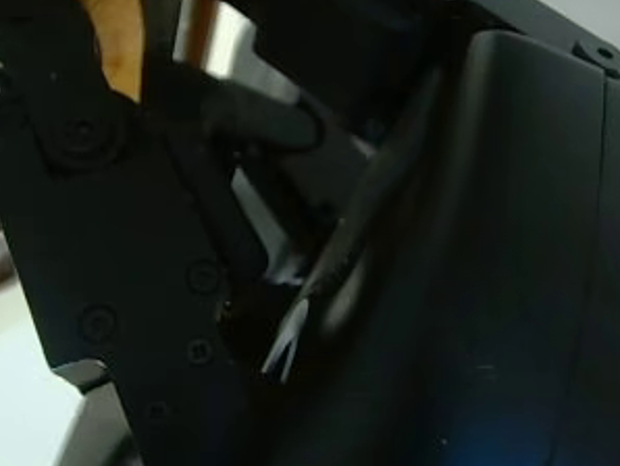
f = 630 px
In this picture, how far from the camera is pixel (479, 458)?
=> I'd estimate 5.5 cm.
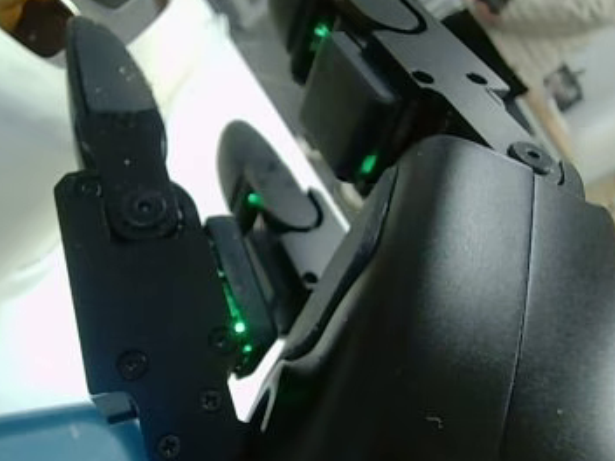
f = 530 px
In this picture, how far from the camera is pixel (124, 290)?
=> I'd estimate 7.3 cm.
